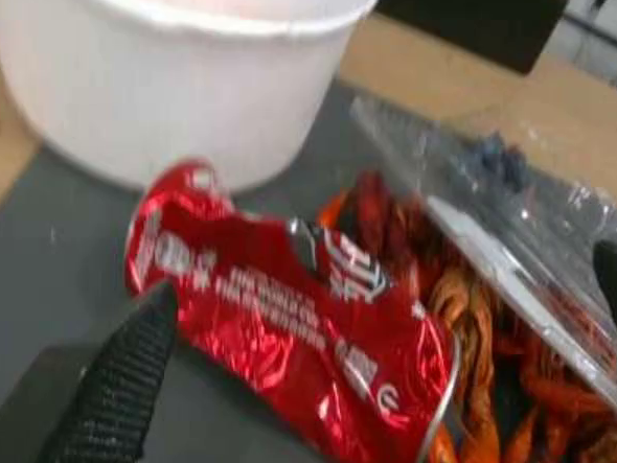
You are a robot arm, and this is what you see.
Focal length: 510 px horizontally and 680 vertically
[INFO] true distance the surface at (225, 410) to the surface at (489, 320): 14.3 centimetres
[INFO] the surface at (225, 410) z distance from camera: 22.6 centimetres
[INFO] depth to the surface at (141, 155): 26.3 centimetres
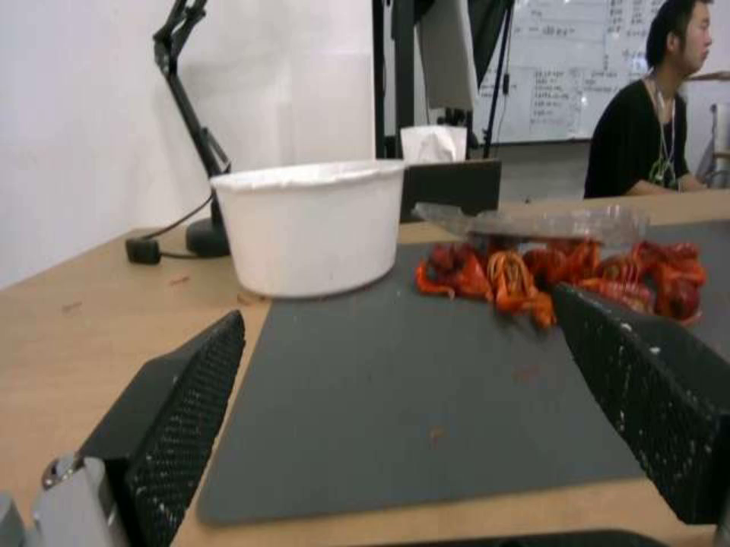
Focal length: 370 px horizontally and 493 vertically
[INFO] true distance the surface at (147, 318) to the surface at (550, 90): 274.9 centimetres
[INFO] the surface at (147, 318) z distance from camera: 36.8 centimetres
[INFO] depth to the surface at (257, 501): 17.4 centimetres
